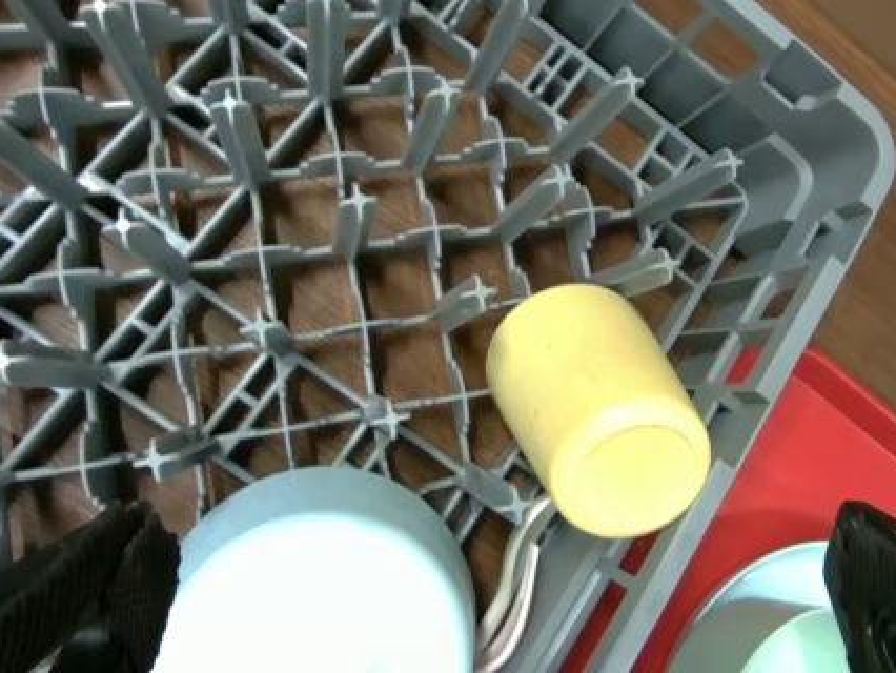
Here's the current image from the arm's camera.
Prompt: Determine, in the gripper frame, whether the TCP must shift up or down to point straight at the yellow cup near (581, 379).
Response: It's down.

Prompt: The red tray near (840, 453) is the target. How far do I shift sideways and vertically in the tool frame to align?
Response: You'd move 0.185 m right and 0.169 m down.

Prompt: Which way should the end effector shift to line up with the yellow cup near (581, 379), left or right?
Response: Easy: right.

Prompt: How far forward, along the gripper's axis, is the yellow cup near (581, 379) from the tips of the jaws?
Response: 0.128 m in the pointing direction.

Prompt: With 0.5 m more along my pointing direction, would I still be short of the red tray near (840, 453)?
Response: No

